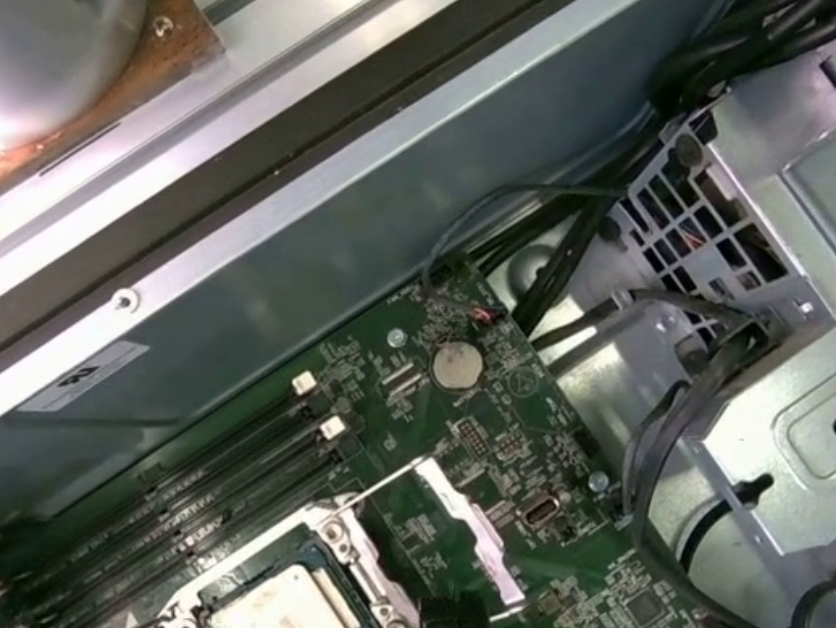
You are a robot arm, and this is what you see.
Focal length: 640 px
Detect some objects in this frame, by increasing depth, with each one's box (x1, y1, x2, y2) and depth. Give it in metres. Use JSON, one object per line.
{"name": "black cable", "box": [533, 289, 750, 350], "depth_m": 0.228}
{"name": "black cable", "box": [421, 182, 625, 316], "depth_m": 0.230}

